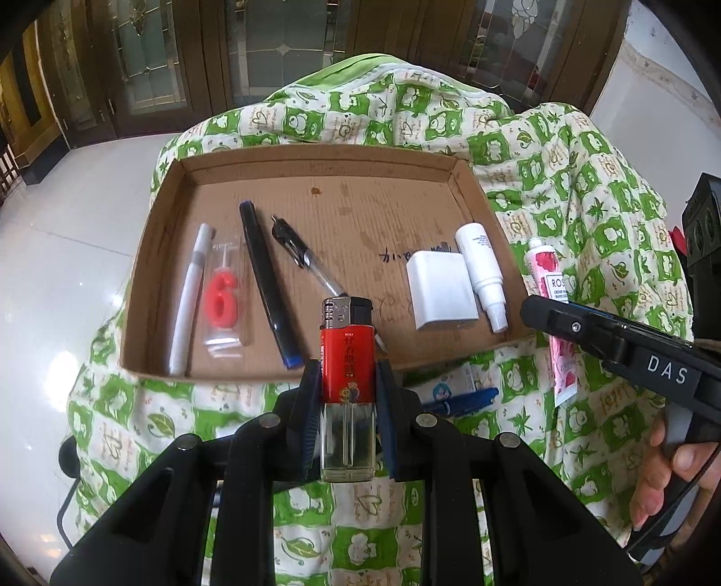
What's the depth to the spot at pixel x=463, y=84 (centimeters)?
24.8

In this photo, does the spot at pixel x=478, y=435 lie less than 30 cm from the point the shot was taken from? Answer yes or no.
yes

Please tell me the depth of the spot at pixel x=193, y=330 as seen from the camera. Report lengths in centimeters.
17.6

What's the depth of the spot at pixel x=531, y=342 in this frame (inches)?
8.2

